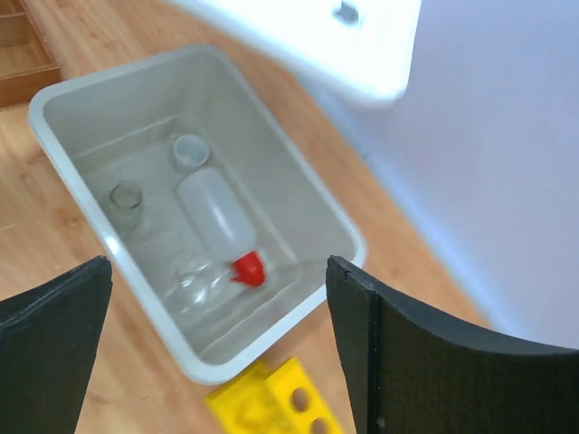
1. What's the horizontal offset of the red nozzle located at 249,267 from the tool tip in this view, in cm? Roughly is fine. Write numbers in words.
right: two centimetres
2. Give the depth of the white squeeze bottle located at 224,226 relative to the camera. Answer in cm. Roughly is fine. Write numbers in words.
forty-five centimetres
